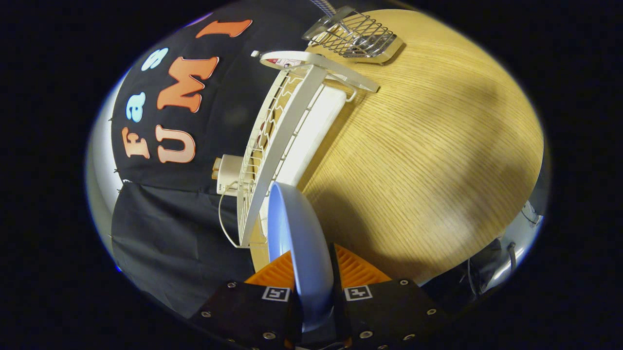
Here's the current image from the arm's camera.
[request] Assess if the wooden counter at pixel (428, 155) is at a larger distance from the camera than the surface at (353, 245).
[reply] no
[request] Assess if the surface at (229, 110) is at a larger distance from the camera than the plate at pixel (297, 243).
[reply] yes
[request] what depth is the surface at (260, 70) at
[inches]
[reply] around 20.4 inches
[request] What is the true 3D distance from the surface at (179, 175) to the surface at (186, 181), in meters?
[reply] around 0.072 meters
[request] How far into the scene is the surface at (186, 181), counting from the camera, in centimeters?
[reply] around 81.0 centimeters
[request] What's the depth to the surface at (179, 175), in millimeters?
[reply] around 758 millimeters
